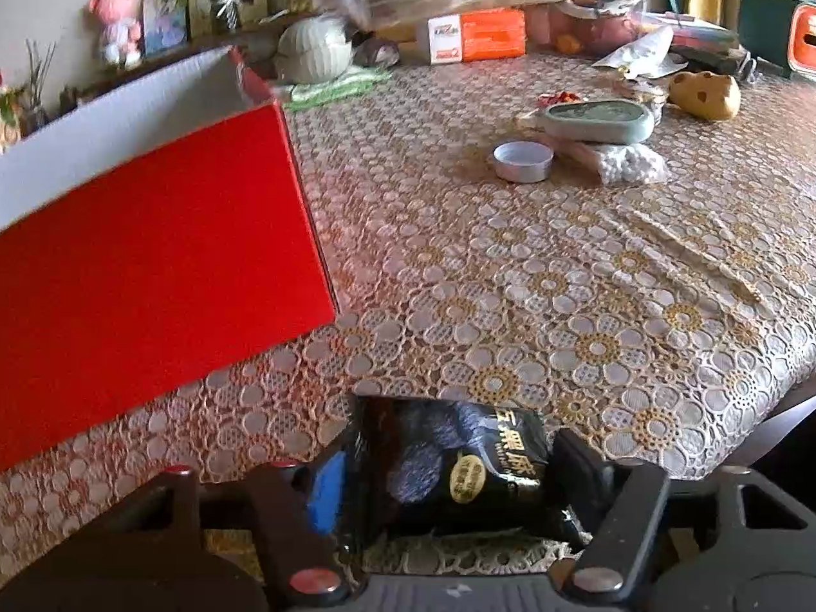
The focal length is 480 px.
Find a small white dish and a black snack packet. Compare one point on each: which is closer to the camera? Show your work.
Small white dish: pixel (522, 161), depth ≈ 31.4 cm
Black snack packet: pixel (462, 474), depth ≈ 11.6 cm
Comparison: 11.6 < 31.4
Answer: black snack packet
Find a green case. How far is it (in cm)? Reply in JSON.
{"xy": [598, 120], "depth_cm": 29.6}
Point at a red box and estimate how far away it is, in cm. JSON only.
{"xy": [127, 295], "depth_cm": 15.1}
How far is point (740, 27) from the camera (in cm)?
63.1
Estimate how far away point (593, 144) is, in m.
0.303
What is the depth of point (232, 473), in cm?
16.5
